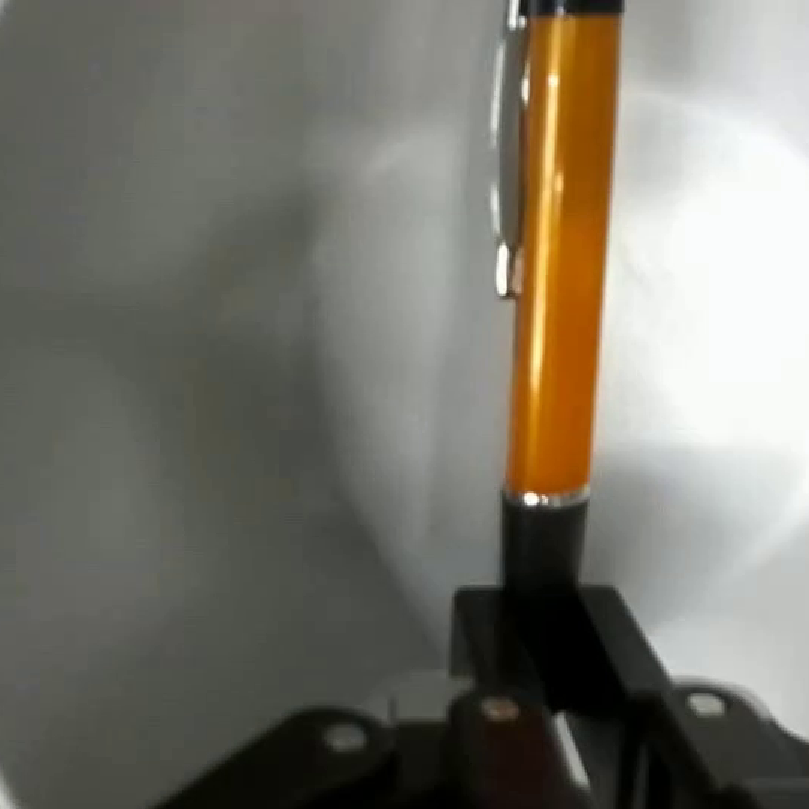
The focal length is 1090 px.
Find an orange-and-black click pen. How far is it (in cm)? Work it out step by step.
Position in the image: (561, 233)
Edges: (512, 291), (601, 296)
Apparent size = √((601 - 512)² + (296 - 291)²) = 89 px
True size ≈ 1.1 cm
Depth = focal length · true size / apparent size = 1090 · 1.1 / 89 = 13.5 cm
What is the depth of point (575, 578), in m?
0.16
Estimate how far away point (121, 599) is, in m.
0.15
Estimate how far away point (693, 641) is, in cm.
18.9
